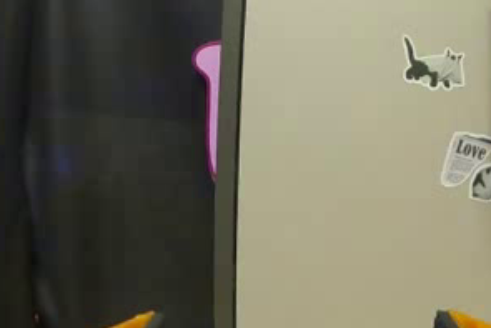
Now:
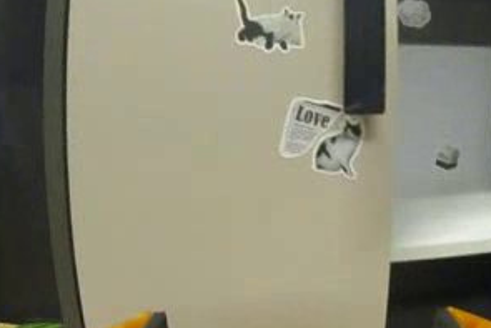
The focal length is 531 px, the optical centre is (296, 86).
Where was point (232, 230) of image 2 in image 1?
[390, 257]
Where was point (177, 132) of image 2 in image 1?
[346, 164]
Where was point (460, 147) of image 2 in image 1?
out of view
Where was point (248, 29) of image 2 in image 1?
[415, 68]
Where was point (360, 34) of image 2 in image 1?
out of view
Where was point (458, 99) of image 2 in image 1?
out of view
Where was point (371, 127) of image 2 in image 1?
out of view
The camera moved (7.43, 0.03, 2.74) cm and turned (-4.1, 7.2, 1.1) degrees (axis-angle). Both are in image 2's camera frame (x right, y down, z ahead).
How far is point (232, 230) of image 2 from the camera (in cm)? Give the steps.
In image 1: (390, 257)
Lens distortion: too large to triangulate
Estimated depth ≈ 38.4 cm
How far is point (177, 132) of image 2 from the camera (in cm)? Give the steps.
In image 1: (346, 164)
Lens distortion: too large to triangulate
Estimated depth ≈ 37.6 cm
